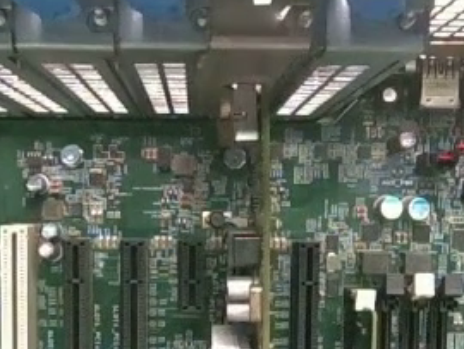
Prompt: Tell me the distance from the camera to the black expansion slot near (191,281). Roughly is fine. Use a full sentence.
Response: Along the camera's viewing axis, the black expansion slot near (191,281) is 24 centimeters out.

